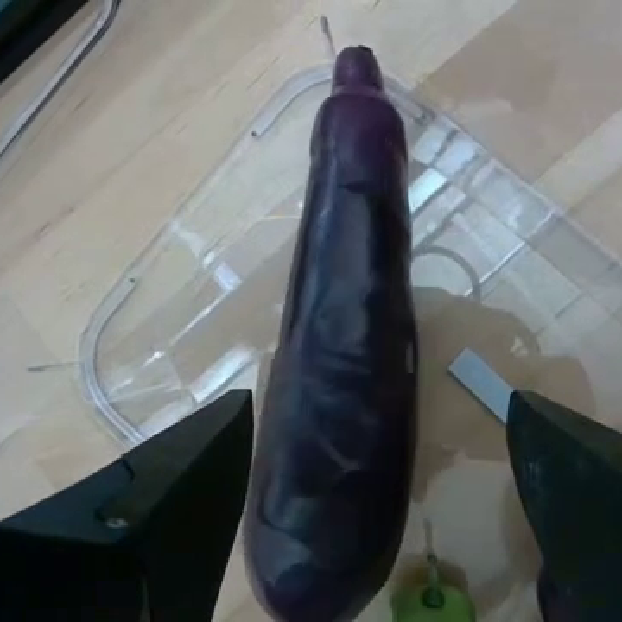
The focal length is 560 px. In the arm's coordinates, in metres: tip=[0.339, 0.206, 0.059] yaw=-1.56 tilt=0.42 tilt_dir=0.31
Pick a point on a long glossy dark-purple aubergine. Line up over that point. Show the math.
Long glossy dark-purple aubergine: pixel (339, 329)
Spot straight below the gripper: (388, 409)
Gap right in the picture ≈ -0.010 m
Gap up in the picture ≈ 0.017 m
Picture right, in the arm's axes = (cos(yaw), sin(yaw)) = (cos(-1.56), sin(-1.56)) = (0.011, -1.000)
Picture up, in the arm's axes = (-sin(yaw), cos(yaw)) = (1.000, 0.011)
Move = gap right * picture right + gap up * picture up = -0.010 * (0.011, -1.000) + 0.017 * (1.000, 0.011) = (0.017, 0.010) m
Goal = tip + move = (0.339, 0.206) + (0.017, 0.010) = (0.356, 0.216) m
Distance to move = sqrt(0.017^2 + 0.010^2) = 0.01972 m
Lined up already (within 0.02 m)? 0.01972 < 0.02, so yes
